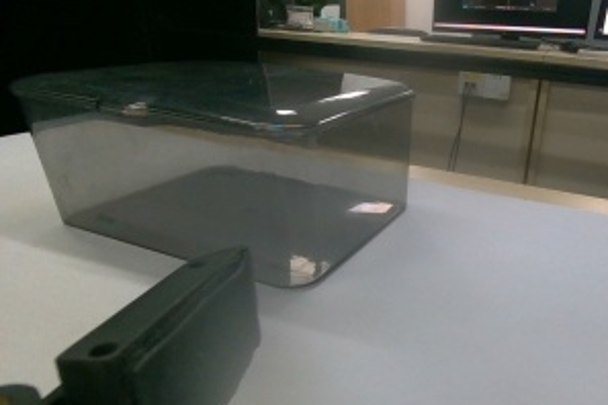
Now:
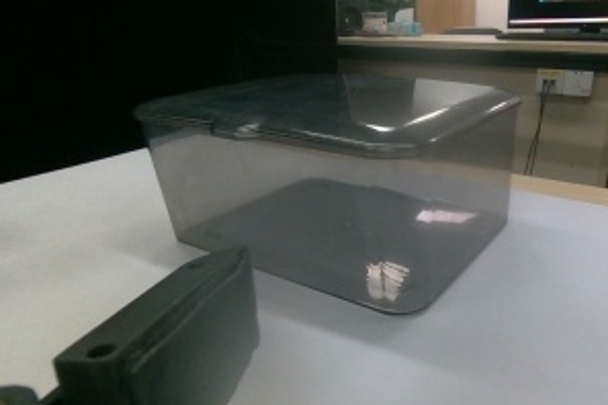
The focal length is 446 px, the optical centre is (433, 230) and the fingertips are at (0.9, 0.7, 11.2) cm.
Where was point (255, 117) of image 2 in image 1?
[146, 96]
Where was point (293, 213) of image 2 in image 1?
[189, 194]
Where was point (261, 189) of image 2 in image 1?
[154, 169]
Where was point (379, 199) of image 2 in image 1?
[279, 184]
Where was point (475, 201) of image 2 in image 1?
[374, 187]
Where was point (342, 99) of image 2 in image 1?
[240, 83]
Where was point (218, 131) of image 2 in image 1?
[104, 109]
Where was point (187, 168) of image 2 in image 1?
[73, 148]
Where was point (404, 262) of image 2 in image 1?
[298, 240]
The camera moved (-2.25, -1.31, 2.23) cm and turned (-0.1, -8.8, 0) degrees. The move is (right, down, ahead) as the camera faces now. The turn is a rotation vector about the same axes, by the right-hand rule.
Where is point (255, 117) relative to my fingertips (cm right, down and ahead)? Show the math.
Same point in image 1: (146, 96)
Lens distortion: small, but the parallax is too slight for a reliable depth
Depth ≈ 25.3 cm
Right of the camera = (x - centre x) · depth / focal length = (255 - 433) · 25.3 / 446 = -10.1 cm
Down from the camera = (y - centre y) · depth / focal length = (117 - 230) · 25.3 / 446 = -6.4 cm
From the fingertips = (right, down, depth) - fingertips = (-10.1, -6.4, 25.3) - (0.9, 0.7, 11.2) = (-11.0, -7.1, 14.1) cm
Between the fingers? no
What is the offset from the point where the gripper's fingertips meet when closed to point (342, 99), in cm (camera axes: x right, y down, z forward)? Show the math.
Same point in image 1: (240, 83)
Lens distortion: small, but the parallax is too slight for a reliable depth
Depth ≈ 29.6 cm
Right of the camera = (x - centre x) · depth / focal length = (342 - 433) · 29.6 / 446 = -6.0 cm
Down from the camera = (y - centre y) · depth / focal length = (99 - 230) · 29.6 / 446 = -8.7 cm
From the fingertips = (right, down, depth) - fingertips = (-6.0, -8.7, 29.6) - (0.9, 0.7, 11.2) = (-6.9, -9.4, 18.4) cm
Between the fingers? no
